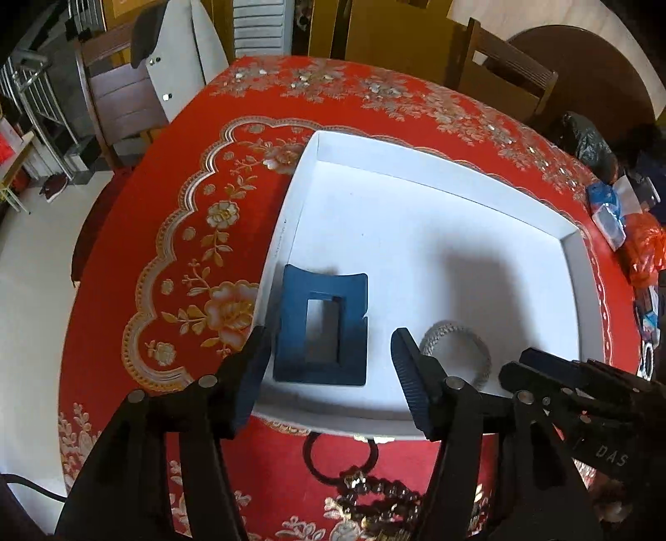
Q: Depth to pixel <364, 173>, please.
A: Around 22 centimeters.
Q: How far into the scene is pixel <228, 84>, counting from the camera?
A: Around 28 centimeters.
Q: Verify: pixel <280, 370> has smaller depth from the camera than pixel <343, 410>. True or false?
A: True.
Q: depth of pixel <149, 172>
A: Around 20 centimeters.
Q: What depth would a depth sensor at the camera report for pixel <472, 205>?
A: Around 22 centimeters.
Q: Estimate the real-world distance between pixel <364, 173> and pixel <149, 172>.
A: Around 21 centimeters.
Q: Say the depth of pixel <318, 446>.
A: Around 13 centimeters.
Q: What's the distance between pixel <318, 446> and pixel <472, 205>?
A: Around 25 centimeters.
